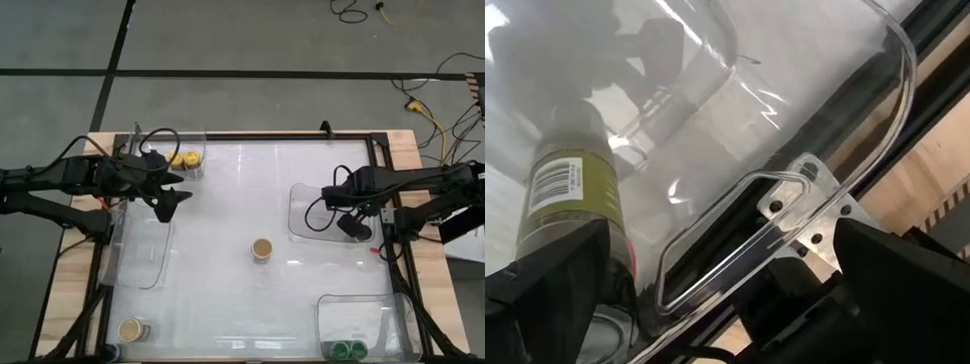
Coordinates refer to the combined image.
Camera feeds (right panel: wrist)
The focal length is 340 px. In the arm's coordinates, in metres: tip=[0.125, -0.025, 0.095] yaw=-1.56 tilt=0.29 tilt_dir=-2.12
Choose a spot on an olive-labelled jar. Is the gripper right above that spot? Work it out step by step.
Olive-labelled jar: at (568, 197)
Where the gripper would land: (671, 123)
Gap right in the image ≈ -0.055 m
Gap up in the image ≈ -0.003 m
Image right, in the arm's axes = (cos(yaw), sin(yaw)) = (cos(-1.56), sin(-1.56)) = (0.011, -1.000)
Image up, in the arm's axes = (-sin(yaw), cos(yaw)) = (1.000, 0.011)
Move = gap right × image right + gap up × image up = -0.055 × (0.011, -1.000) + (-0.003) × (1.000, 0.011) = (-0.004, 0.055) m
Goal = tip + move = (0.125, -0.025) + (-0.004, 0.055) = (0.121, 0.030) m
Length of the move = √((-0.004)² + 0.055²) = 0.055 m
Lined up (within 0.02 m)? 0.055 ≥ 0.02, so no
